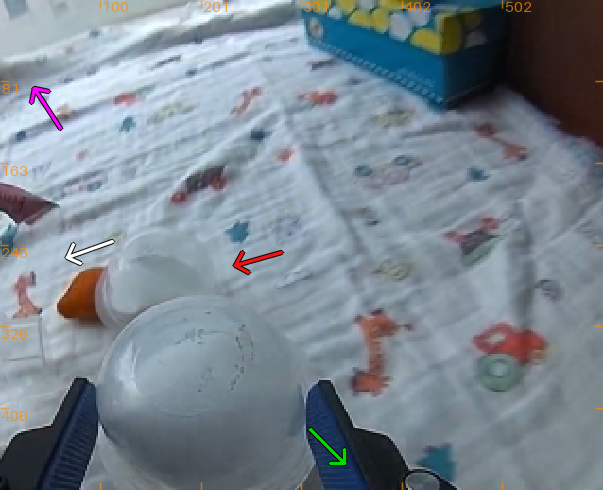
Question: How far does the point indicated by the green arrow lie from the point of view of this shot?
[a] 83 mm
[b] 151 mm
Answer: [a] 83 mm

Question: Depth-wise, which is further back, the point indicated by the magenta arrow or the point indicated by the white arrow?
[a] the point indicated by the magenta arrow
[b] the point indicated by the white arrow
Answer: [a] the point indicated by the magenta arrow

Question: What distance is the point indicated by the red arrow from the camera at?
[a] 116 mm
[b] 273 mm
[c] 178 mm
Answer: [b] 273 mm

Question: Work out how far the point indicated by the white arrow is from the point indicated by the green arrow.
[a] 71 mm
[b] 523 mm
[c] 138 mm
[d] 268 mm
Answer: [d] 268 mm

